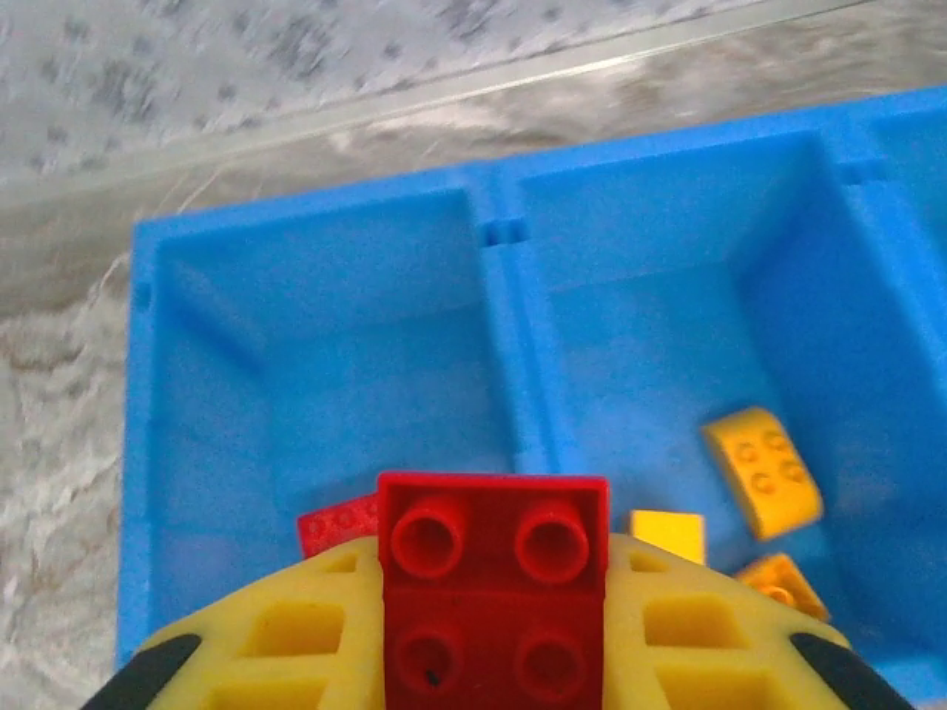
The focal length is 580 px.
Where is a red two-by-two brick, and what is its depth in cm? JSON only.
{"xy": [493, 570], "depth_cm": 7.8}
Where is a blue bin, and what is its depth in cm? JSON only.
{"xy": [309, 206], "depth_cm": 24.3}
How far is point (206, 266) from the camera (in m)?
0.259
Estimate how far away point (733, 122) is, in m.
0.250
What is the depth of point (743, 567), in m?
0.288
